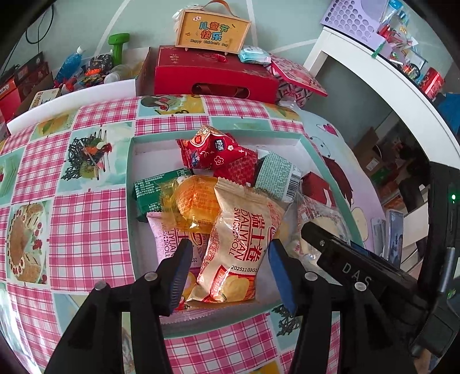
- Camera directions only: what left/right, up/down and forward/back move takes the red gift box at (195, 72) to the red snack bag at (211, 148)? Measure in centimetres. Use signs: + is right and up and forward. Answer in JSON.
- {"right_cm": 5.8, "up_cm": -23.3, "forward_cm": -13.1}
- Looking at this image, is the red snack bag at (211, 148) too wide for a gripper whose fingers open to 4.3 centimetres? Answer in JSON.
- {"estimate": true}
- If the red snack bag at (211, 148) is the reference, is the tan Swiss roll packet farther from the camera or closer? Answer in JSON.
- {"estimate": "closer"}
